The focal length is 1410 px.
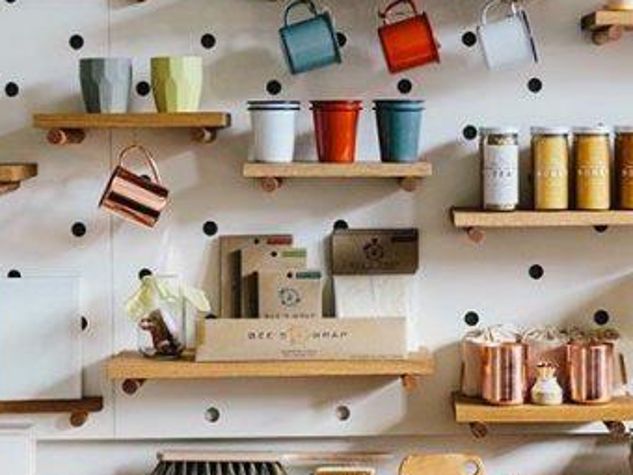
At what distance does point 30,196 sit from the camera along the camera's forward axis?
267 centimetres

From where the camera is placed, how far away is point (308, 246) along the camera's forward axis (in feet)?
8.69

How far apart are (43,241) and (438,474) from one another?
0.86m

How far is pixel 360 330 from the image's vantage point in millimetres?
2510

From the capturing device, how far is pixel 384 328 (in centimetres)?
250

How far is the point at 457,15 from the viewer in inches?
102

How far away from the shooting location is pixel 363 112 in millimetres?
2613

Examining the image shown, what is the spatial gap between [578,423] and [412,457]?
0.36 meters

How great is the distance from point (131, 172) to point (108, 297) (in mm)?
246

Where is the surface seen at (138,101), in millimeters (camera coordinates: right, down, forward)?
(-333, -255, 2660)

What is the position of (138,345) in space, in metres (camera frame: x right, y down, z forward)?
(-0.33, 0.20, 2.68)

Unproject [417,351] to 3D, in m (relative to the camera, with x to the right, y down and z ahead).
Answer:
(0.19, 0.21, 2.63)

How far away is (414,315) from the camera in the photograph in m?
2.63

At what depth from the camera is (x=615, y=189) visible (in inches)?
99.9

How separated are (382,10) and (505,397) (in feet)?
2.44

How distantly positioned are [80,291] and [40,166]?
246 millimetres

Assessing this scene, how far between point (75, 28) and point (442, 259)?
2.65 ft

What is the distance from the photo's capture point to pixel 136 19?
263 centimetres
